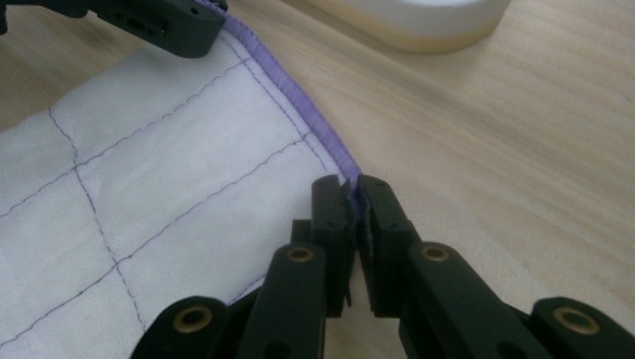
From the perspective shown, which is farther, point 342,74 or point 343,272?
point 342,74

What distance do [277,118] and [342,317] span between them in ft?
0.236

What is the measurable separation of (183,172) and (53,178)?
0.058m

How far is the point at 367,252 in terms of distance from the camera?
0.082 m

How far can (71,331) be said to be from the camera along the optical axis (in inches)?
3.81

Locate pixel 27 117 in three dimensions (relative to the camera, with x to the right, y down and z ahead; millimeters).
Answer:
(-135, -29, 151)

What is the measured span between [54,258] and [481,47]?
0.596ft

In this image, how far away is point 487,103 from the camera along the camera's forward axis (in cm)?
12.9

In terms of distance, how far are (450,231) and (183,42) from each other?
0.406 feet

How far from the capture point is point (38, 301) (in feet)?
0.337

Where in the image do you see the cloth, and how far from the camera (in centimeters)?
(150, 172), 11.8 centimeters

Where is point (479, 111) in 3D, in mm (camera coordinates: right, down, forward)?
(64, -27, 128)

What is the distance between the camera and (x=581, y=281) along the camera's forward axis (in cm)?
10.4

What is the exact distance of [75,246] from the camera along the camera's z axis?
11.0 centimetres

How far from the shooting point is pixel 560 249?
0.108 metres

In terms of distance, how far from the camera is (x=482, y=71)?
0.134 meters

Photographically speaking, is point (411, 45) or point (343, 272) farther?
point (411, 45)

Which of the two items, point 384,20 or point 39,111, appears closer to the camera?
point 384,20
